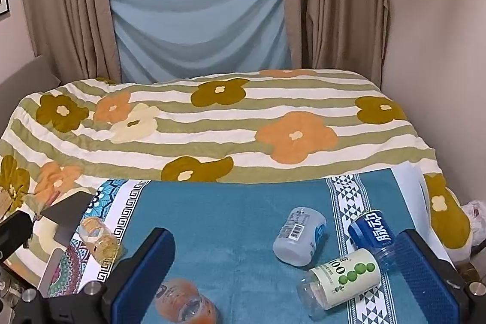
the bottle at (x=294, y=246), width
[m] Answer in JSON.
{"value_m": 0.06}
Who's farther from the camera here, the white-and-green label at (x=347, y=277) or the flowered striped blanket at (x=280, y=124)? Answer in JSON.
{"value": "flowered striped blanket"}
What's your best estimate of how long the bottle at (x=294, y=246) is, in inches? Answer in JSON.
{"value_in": 3}
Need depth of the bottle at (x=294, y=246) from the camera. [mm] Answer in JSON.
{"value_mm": 348}
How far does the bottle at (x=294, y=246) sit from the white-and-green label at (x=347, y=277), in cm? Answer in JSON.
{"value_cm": 8}
